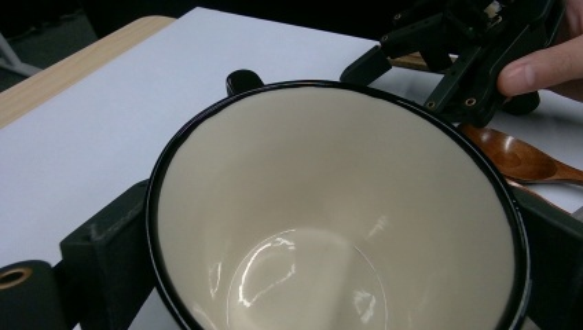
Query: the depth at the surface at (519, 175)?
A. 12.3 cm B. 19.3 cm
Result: B
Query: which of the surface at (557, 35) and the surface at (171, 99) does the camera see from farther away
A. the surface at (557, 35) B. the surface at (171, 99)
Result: B
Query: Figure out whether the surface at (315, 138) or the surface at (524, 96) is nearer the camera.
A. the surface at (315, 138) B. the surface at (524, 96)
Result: A
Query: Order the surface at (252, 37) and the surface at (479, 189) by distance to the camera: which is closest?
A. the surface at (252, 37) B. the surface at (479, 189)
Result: B
